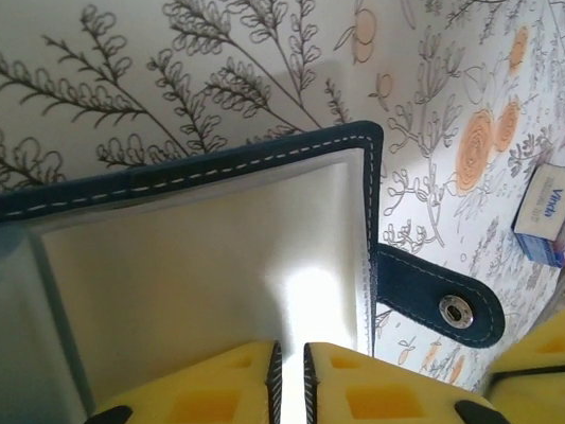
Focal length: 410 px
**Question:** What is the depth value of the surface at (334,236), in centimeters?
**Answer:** 10.0 centimeters.

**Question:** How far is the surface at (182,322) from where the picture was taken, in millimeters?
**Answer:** 82 millimeters.

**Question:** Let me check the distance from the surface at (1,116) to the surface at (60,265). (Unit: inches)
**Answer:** 0.9 inches.

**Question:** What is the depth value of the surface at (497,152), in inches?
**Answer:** 8.5 inches.

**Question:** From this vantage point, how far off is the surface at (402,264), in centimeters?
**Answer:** 10.4 centimeters.

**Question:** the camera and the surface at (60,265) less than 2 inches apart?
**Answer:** Nope.

